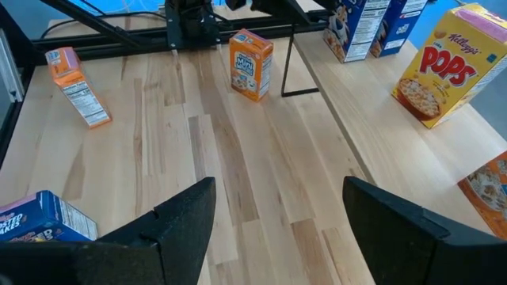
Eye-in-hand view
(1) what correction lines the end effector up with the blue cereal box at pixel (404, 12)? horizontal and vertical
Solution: 188 mm right and 101 mm up in the end effector's frame.
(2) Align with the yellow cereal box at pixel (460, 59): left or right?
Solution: Right, that's it.
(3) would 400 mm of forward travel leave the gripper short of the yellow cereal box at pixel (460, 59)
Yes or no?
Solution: no
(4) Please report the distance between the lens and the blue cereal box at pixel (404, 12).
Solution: The blue cereal box at pixel (404, 12) sits about 346 mm away.
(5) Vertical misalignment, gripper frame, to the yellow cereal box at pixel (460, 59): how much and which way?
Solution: Roughly 44 mm up.
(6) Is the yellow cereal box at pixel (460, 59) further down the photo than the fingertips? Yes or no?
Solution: No.
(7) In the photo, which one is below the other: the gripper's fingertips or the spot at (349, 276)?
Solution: In the photo, the spot at (349, 276) is below the gripper's fingertips.
